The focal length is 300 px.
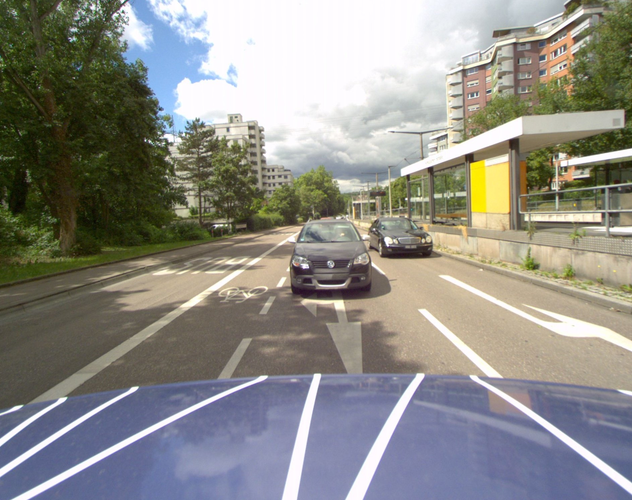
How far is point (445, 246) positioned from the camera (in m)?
12.0

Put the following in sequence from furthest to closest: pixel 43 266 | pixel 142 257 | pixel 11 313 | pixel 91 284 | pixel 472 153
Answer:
pixel 142 257 > pixel 43 266 > pixel 472 153 > pixel 91 284 > pixel 11 313

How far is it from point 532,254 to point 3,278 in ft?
45.5

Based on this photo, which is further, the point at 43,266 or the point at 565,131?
the point at 43,266

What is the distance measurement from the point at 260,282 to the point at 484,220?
679cm

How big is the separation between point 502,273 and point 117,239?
66.1ft

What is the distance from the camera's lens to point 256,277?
8902 mm

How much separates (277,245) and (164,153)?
14117mm

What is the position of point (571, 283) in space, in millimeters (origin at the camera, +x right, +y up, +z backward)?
(4944, -620, -5927)

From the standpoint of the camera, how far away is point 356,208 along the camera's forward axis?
49149 millimetres

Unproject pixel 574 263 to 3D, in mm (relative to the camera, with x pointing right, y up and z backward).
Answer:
(4998, -249, -5891)

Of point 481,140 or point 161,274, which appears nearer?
point 481,140

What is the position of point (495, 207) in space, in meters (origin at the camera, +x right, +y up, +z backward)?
(5.02, 1.19, -8.39)

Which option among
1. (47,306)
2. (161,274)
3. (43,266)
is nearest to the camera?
(47,306)

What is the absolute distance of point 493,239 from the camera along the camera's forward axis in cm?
862

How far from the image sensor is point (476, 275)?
812cm

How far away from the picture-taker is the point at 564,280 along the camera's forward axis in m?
6.01

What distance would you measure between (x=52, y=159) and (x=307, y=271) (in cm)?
1206

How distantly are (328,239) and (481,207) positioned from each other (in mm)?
4784

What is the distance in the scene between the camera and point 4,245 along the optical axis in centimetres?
1210

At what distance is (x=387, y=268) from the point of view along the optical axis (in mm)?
9864

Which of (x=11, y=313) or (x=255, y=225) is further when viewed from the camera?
(x=255, y=225)

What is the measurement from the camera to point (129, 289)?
26.2ft
